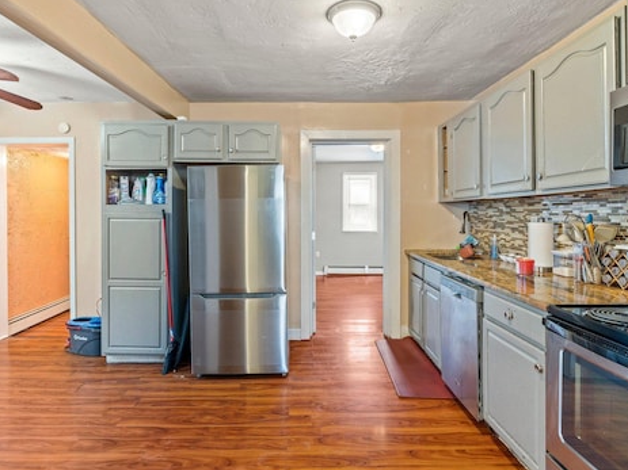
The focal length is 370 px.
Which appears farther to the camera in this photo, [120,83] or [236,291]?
[236,291]

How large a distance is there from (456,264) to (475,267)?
0.49ft

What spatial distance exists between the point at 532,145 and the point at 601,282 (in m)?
0.86

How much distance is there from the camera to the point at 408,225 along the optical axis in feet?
12.6

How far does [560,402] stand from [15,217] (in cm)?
500

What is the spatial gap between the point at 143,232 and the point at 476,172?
279cm

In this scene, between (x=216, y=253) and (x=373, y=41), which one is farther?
(x=216, y=253)

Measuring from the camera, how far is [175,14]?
2.01 metres

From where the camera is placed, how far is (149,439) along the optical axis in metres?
2.14

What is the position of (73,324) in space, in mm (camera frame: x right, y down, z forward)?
(-2179, 804, 3323)

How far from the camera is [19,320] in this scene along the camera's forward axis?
12.9 ft

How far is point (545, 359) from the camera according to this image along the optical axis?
162 cm

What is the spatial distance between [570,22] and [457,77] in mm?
950

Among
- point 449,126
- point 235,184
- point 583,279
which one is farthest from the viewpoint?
point 449,126

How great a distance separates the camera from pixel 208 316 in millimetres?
2900

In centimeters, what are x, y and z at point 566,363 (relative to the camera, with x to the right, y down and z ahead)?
(96, 49, 147)

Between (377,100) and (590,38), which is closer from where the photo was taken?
(590,38)

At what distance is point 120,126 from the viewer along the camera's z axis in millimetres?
3032

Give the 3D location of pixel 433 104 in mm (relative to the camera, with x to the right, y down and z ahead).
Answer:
(1206, -1331, 3757)

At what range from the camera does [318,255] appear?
738 centimetres

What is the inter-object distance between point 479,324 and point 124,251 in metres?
2.74

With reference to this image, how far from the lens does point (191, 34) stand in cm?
225

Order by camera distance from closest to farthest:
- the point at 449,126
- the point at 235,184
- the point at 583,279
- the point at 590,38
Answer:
the point at 590,38, the point at 583,279, the point at 235,184, the point at 449,126
